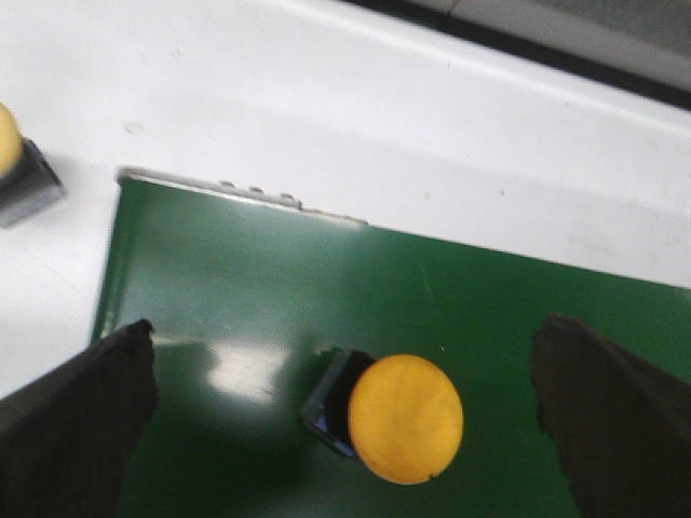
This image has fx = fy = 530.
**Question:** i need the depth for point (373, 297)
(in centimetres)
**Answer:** Approximately 24.6 centimetres.

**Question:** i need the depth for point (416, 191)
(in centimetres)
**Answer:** Approximately 34.0 centimetres.

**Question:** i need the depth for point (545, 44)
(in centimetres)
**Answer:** Approximately 38.1 centimetres.

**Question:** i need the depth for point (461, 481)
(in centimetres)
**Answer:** Approximately 23.9 centimetres.

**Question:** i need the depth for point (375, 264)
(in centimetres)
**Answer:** Approximately 24.9 centimetres.

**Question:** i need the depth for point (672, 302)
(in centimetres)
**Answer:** Approximately 29.0 centimetres.

